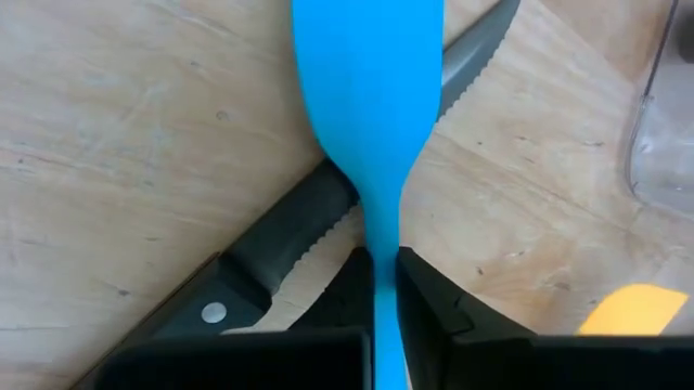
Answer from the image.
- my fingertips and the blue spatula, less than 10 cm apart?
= yes
